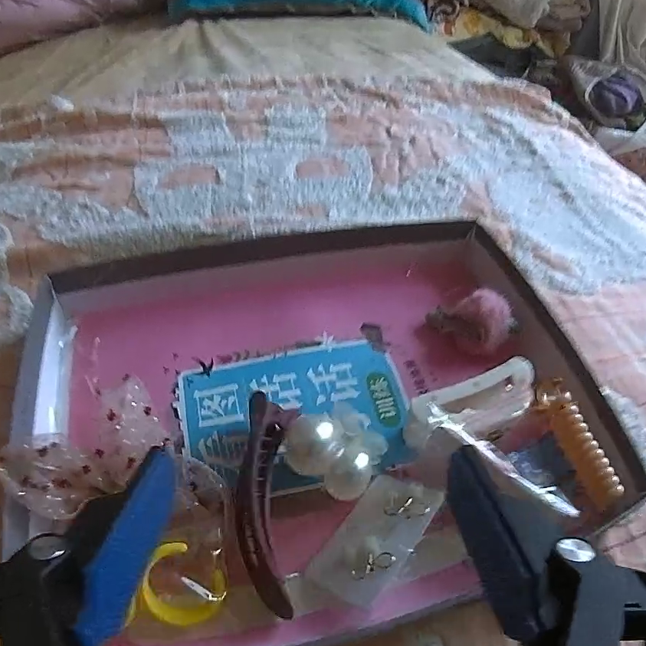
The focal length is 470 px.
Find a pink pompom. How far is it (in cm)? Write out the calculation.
Position in the image: (481, 322)
Endpoints: (455, 341), (500, 292)
Span in pixels = √((500 − 455)² + (341 − 292)²) = 67 px
True span ≈ 4.0 cm
Depth = focal length × true span ÷ span in pixels = 470 × 4.0 ÷ 67 = 28.1 cm
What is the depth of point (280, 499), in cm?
21.7
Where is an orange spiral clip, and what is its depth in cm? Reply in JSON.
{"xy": [600, 480], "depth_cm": 19.7}
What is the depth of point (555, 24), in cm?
122.9
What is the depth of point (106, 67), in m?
0.64
